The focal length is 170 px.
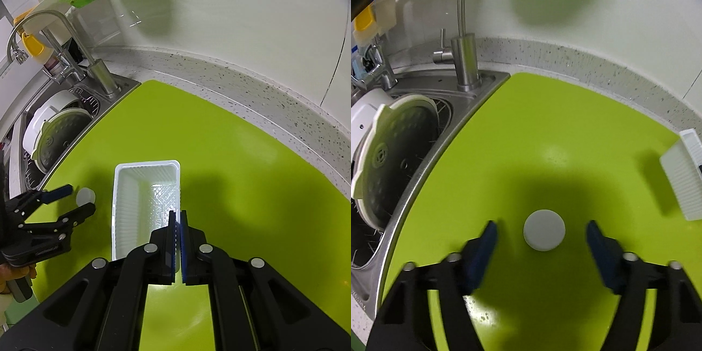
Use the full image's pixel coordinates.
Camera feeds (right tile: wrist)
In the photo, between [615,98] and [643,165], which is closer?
[643,165]

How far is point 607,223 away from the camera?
13.2cm

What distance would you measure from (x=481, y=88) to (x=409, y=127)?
0.127 meters

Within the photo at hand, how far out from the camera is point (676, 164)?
0.310 feet

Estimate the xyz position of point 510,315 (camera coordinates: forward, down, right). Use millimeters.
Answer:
(93, 106, -15)

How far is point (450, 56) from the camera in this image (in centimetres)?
17.6

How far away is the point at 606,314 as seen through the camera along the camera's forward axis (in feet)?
0.296

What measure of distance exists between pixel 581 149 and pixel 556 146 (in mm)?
28

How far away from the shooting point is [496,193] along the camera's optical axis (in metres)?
0.143

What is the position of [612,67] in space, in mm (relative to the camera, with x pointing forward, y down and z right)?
(205, -183, 136)

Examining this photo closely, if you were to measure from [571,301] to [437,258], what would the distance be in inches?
4.49

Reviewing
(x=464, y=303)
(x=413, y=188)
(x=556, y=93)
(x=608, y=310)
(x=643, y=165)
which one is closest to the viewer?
(x=464, y=303)

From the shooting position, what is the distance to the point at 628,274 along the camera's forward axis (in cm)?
5.6

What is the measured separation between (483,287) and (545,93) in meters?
0.241

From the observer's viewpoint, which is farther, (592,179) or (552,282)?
(592,179)

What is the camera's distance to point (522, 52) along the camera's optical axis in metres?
0.243

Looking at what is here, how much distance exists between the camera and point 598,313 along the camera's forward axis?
0.301 feet

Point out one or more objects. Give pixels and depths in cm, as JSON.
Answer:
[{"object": "sink", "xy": [413, 167], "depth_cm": 16.7}, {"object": "green mat", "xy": [567, 129], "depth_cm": 18.5}, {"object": "round white cap", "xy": [544, 234], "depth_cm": 11.6}]
